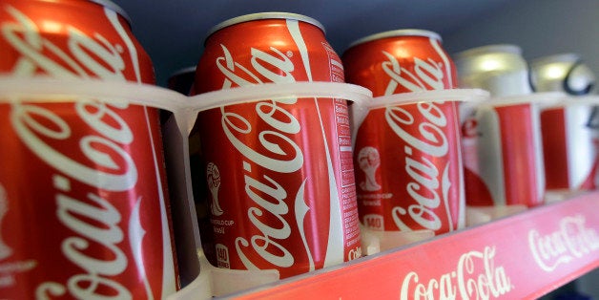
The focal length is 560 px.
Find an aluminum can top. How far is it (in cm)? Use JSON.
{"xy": [397, 34], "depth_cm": 32.9}
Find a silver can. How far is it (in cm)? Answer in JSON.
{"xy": [494, 70], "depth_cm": 39.0}
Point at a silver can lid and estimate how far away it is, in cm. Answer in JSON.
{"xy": [265, 18], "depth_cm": 27.9}
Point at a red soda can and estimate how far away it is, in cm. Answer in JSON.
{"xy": [277, 150], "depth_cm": 25.9}
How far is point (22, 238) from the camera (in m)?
0.210
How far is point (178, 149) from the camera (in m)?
0.273
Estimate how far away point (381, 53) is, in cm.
32.7
